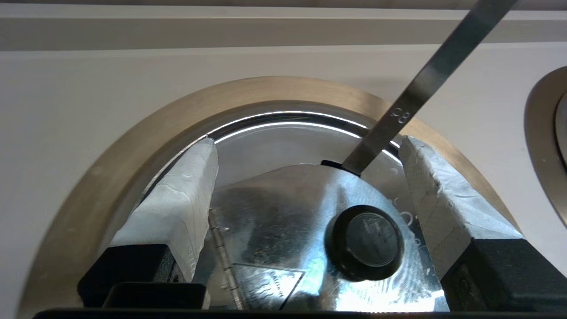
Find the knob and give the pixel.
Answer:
(365, 241)

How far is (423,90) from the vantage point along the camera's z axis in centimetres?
17.0

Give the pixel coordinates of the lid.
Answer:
(266,212)

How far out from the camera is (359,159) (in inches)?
7.94
